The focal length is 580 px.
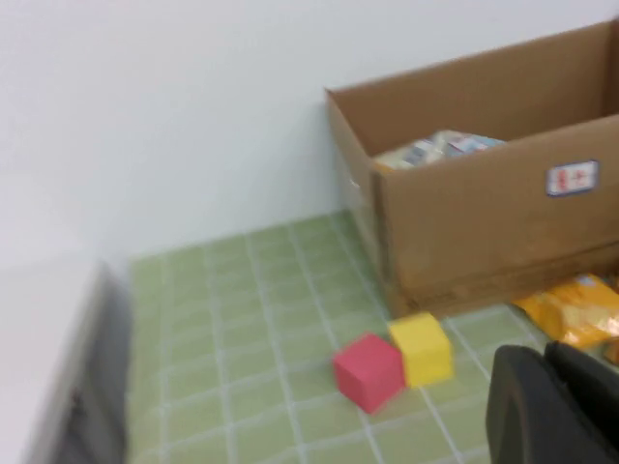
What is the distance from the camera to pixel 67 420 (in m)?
0.693

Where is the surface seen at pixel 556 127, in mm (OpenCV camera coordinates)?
(269, -122, 633)

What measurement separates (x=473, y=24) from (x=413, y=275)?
292 millimetres

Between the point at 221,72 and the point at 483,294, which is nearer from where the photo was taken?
the point at 483,294

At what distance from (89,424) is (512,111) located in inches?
23.73

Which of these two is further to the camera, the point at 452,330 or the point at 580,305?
the point at 452,330

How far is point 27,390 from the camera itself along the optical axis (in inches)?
19.80

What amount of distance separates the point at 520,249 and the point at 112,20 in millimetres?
419

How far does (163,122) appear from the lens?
1.998 ft

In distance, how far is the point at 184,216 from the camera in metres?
0.675

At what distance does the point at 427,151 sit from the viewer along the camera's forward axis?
0.564m

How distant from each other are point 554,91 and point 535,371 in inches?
23.09

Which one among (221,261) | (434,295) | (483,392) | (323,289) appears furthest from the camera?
(221,261)

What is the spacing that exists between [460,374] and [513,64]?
1.075ft

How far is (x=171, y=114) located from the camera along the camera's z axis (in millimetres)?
606

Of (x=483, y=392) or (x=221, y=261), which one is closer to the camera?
(x=483, y=392)

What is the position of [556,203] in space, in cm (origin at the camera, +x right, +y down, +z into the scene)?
(18.9, -2.8, 44.5)

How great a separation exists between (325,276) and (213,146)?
188 mm

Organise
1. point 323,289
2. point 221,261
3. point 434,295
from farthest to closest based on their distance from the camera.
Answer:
point 221,261, point 323,289, point 434,295

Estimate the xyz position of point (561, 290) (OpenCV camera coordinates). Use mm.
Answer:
(204, 40, 469)

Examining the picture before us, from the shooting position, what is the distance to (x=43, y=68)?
0.564 meters

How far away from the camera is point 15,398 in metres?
0.495

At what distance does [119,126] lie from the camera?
605mm
